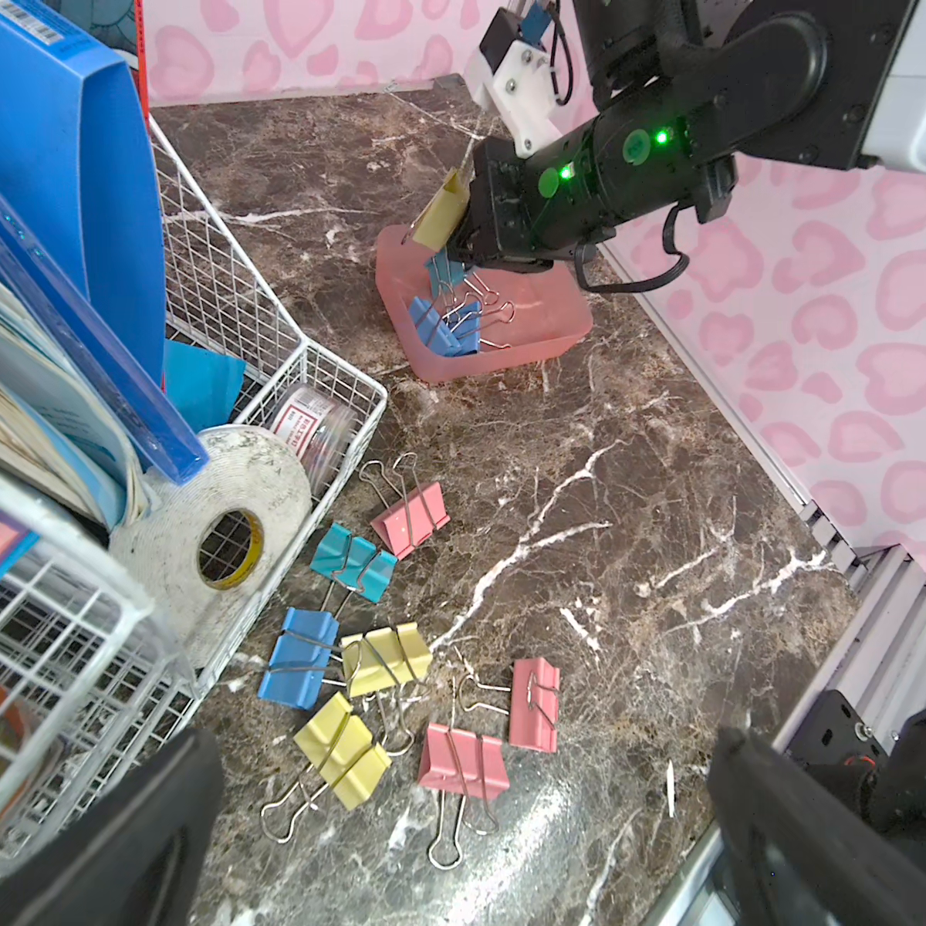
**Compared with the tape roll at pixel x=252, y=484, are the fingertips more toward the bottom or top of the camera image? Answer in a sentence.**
The fingertips are closer to the bottom edge than the tape roll at pixel x=252, y=484.

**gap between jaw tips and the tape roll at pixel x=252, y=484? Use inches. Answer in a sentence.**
Right now, the tape roll at pixel x=252, y=484 is 8.8 in from the gripper tips.

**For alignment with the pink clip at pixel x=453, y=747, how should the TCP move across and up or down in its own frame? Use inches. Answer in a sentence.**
To center the pink clip at pixel x=453, y=747 on the tool axis, the gripper moves 0.3 in left and 7.9 in down.

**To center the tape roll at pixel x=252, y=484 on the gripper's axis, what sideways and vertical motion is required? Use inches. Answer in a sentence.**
In the gripper's own frame, pointing the fingers straight at the tape roll at pixel x=252, y=484 calls for a shift of 4.5 in left and 2.0 in down.

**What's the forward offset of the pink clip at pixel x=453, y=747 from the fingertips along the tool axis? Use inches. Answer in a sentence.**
The fingertips would draw even with the pink clip at pixel x=453, y=747 after a forward move of 5.7 in.

